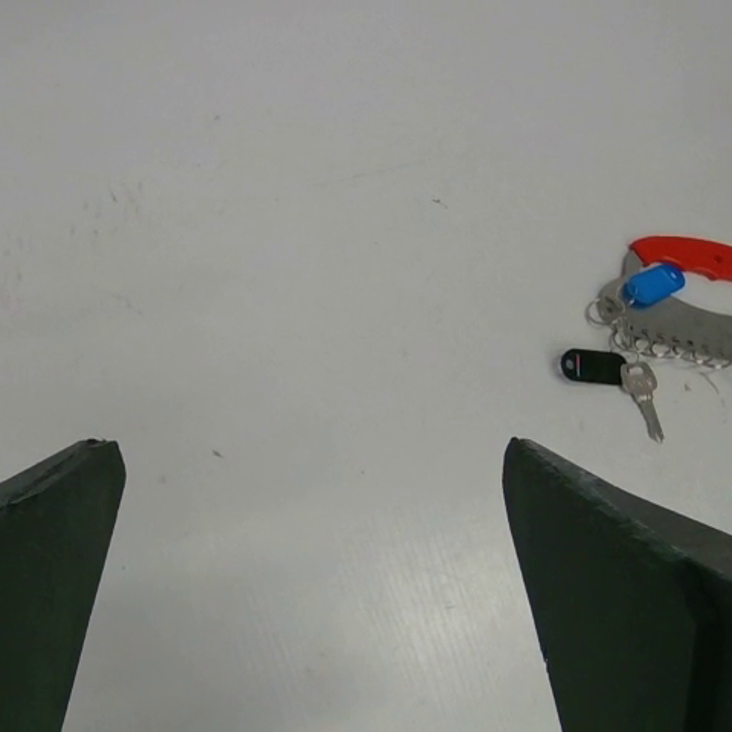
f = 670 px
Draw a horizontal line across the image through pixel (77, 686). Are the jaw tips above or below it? In the image, the jaw tips are above pixel (77, 686).
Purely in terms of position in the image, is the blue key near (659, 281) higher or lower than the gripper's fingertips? In the image, the blue key near (659, 281) appears higher than the gripper's fingertips.
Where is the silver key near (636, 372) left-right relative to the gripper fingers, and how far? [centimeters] 20.1 centimeters to the right, approximately.
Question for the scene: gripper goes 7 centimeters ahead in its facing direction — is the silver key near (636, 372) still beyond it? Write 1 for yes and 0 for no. 1
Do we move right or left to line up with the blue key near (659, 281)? right
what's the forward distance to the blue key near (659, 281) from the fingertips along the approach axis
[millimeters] Approximately 237 millimeters.
